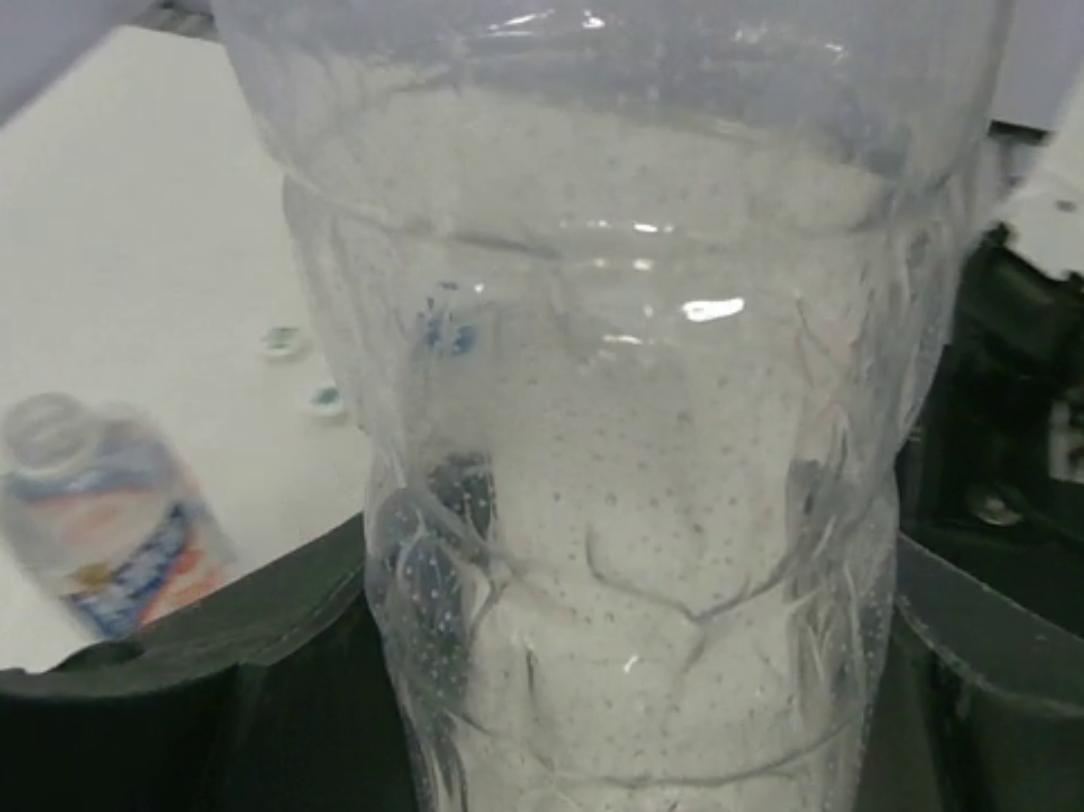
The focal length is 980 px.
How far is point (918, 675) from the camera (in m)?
0.07
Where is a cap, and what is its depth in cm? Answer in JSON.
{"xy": [52, 432], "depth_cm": 35.7}
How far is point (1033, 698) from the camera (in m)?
0.06
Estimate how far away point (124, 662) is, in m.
0.07
